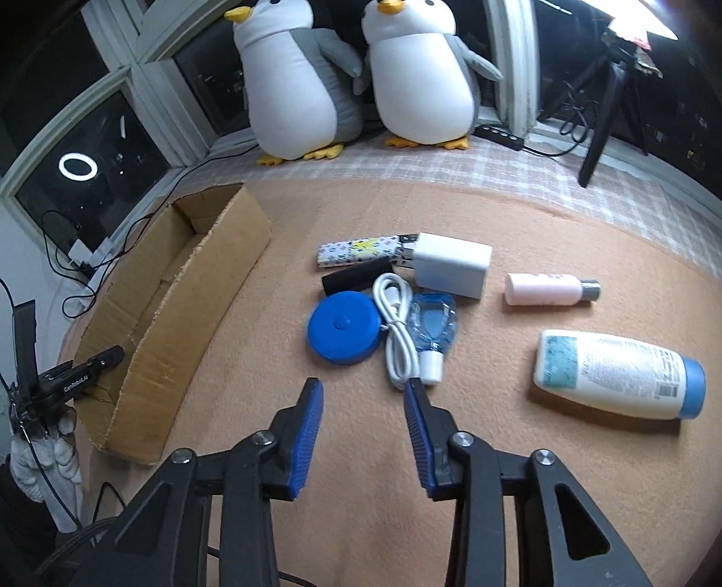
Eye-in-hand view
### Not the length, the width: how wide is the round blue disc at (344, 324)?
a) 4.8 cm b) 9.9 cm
a)

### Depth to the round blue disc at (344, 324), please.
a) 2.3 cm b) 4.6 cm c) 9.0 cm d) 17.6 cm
d)

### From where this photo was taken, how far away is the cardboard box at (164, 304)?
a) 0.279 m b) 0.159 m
b)

